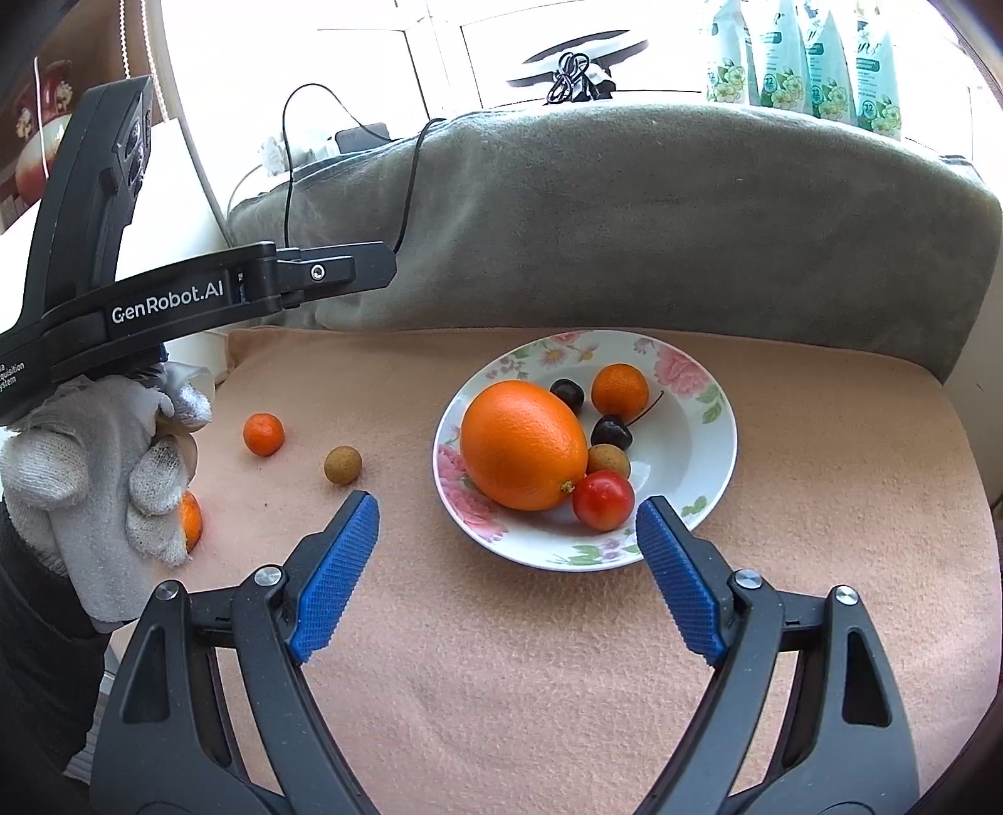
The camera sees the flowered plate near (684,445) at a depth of 21.0cm.
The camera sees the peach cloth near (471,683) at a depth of 14.8cm.
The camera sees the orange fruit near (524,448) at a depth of 18.3cm.
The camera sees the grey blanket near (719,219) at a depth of 20.5cm.
